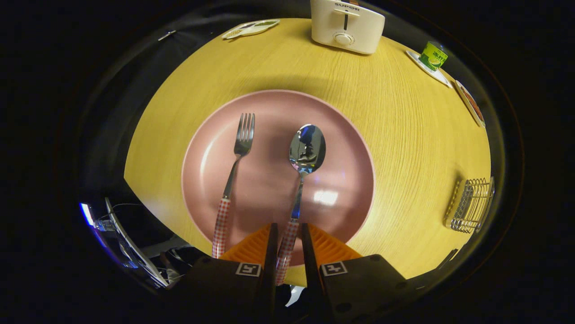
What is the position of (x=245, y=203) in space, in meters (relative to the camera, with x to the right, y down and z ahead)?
(-0.048, 0.044, 0.151)

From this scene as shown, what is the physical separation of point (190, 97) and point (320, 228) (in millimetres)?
315

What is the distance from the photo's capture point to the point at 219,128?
6.35 inches

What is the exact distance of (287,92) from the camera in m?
0.14

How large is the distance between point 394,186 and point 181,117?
341 millimetres

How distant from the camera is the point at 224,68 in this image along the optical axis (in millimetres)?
196

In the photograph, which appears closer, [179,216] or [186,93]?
[179,216]

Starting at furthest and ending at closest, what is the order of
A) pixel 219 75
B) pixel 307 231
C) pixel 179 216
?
1. pixel 219 75
2. pixel 179 216
3. pixel 307 231

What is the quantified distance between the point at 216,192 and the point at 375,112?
0.737 feet

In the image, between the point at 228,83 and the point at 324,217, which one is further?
the point at 228,83

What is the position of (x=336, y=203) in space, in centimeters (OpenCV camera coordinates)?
(4.6, 4.0, 13.8)

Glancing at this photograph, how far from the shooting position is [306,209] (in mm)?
142

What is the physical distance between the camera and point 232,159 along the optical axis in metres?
0.16

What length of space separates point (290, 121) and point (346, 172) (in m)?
0.09

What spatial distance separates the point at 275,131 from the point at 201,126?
9.4 centimetres

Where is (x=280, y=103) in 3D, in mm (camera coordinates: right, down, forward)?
(-12, -84, 152)

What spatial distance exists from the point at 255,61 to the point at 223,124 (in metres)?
0.16

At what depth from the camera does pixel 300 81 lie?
169 millimetres

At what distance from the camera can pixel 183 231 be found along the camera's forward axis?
0.536ft

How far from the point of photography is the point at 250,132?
0.16m

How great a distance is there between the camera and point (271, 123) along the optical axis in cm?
15.8

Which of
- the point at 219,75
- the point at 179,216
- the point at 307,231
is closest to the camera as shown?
the point at 307,231

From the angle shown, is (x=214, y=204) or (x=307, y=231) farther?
(x=214, y=204)
